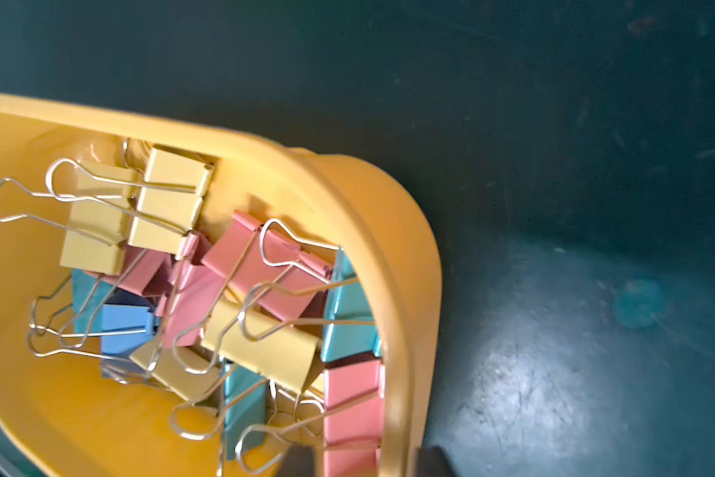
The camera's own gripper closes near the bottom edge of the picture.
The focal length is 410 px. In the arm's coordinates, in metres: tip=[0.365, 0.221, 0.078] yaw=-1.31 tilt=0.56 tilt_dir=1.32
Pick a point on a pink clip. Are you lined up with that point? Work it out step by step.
Pink clip: at (285, 306)
Going straight down, the gripper lands at: (443, 352)
Error right in the image ≈ -0.060 m
Error up in the image ≈ 0.011 m
Image right, in the arm's axes = (cos(yaw), sin(yaw)) = (cos(-1.31), sin(-1.31)) = (0.258, -0.966)
Image up, in the arm's axes = (-sin(yaw), cos(yaw)) = (0.966, 0.258)
Move = error right · image right + error up · image up = -0.060 · (0.258, -0.966) + 0.011 · (0.966, 0.258) = (-0.005, 0.061) m
New position = tip + move = (0.365, 0.221) + (-0.005, 0.061) = (0.360, 0.282) m
Distance to move = √((-0.005)² + 0.061²) = 0.061 m
Lined up (within 0.02 m)? 0.061 ≥ 0.02, so no
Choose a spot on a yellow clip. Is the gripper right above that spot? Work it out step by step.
Yellow clip: at (172, 167)
Going straight down, the gripper lands at: (443, 352)
Error right in the image ≈ -0.119 m
Error up in the image ≈ 0.062 m
Image right, in the arm's axes = (cos(yaw), sin(yaw)) = (cos(-1.31), sin(-1.31)) = (0.258, -0.966)
Image up, in the arm's axes = (-sin(yaw), cos(yaw)) = (0.966, 0.258)
Move = error right · image right + error up · image up = -0.119 · (0.258, -0.966) + 0.062 · (0.966, 0.258) = (0.029, 0.131) m
New position = tip + move = (0.365, 0.221) + (0.029, 0.131) = (0.394, 0.352) m
Distance to move = √(0.029² + 0.131²) = 0.134 m
Lined up (within 0.02 m)? 0.134 ≥ 0.02, so no
